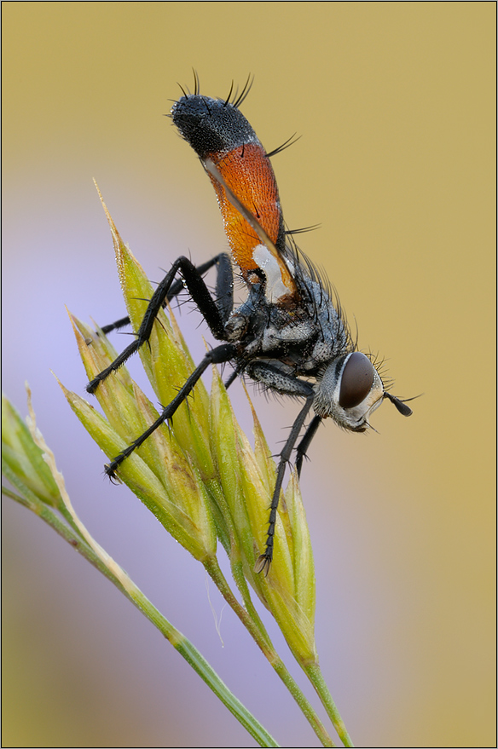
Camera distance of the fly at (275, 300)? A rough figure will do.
21 mm
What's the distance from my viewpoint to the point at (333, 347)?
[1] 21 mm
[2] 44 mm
1
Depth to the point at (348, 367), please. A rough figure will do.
20 mm
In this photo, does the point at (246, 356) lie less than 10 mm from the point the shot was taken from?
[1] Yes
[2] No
2
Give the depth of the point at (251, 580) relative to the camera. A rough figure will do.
15 mm
